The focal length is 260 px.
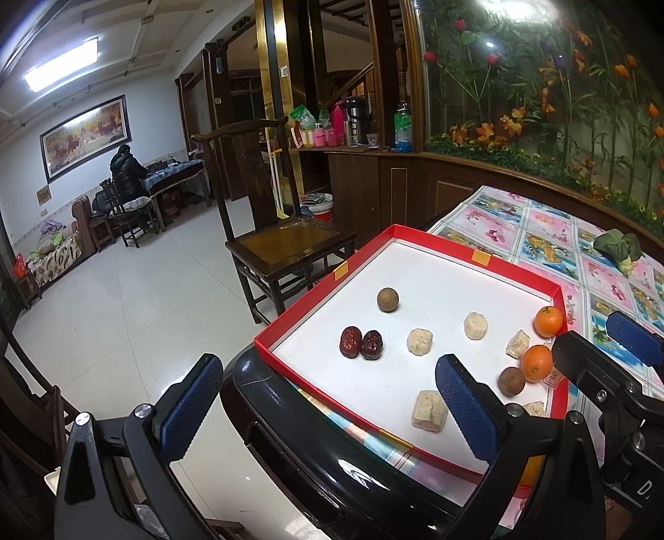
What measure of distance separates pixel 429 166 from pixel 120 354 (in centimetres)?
223.2

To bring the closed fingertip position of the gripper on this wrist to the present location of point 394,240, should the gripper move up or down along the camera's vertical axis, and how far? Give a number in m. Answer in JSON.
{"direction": "up", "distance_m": 0.094}

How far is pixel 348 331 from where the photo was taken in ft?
0.716

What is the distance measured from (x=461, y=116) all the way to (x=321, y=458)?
63.15 inches

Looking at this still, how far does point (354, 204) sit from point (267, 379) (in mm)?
1608

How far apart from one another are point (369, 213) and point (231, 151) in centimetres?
257.0

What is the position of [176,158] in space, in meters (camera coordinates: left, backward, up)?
(2.801, -3.694, 2.244)

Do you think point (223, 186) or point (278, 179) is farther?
point (223, 186)

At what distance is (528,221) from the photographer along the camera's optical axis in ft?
1.489

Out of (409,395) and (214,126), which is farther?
(214,126)

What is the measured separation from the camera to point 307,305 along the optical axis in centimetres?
24.9

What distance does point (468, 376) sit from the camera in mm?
85

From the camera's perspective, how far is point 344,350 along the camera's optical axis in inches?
8.27

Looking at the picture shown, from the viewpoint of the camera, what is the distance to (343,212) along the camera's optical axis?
1.790 m

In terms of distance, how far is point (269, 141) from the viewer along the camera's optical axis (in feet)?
5.751

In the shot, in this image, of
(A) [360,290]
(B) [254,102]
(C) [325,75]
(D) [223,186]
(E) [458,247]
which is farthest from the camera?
(B) [254,102]

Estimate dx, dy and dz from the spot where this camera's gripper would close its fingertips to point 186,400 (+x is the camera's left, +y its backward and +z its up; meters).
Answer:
(0.049, 0.060, -0.006)

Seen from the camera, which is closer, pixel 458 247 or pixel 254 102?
pixel 458 247

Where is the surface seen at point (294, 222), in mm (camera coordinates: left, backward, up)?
(167, -1191, 282)

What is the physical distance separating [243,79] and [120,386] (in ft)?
16.678

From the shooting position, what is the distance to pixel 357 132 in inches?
63.03

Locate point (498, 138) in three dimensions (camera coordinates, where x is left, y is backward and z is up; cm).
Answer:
(-90.0, -98.7, 76.4)

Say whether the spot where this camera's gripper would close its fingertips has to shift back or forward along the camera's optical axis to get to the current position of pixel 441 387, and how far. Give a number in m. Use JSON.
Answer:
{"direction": "back", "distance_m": 0.030}

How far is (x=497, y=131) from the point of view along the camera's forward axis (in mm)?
968

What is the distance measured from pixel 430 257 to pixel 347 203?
1475mm

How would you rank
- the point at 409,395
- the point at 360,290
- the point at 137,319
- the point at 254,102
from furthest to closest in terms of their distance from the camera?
the point at 254,102
the point at 137,319
the point at 360,290
the point at 409,395

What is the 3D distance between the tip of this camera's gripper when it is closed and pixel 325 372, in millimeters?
85
